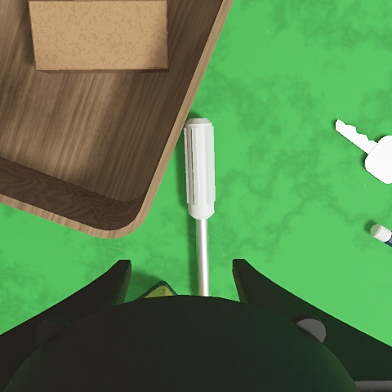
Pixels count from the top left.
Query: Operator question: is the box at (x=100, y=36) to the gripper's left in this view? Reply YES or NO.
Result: YES.
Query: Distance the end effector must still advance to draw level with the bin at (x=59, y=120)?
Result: Around 0.119 m forward.
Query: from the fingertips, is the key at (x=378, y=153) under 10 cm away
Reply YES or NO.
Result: NO.
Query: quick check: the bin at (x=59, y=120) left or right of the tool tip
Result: Confirmed: left.
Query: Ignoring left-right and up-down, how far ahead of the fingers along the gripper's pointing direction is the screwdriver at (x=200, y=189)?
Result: About 0.106 m along the axis.
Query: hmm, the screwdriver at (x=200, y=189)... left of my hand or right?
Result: Pretty sure it's right.
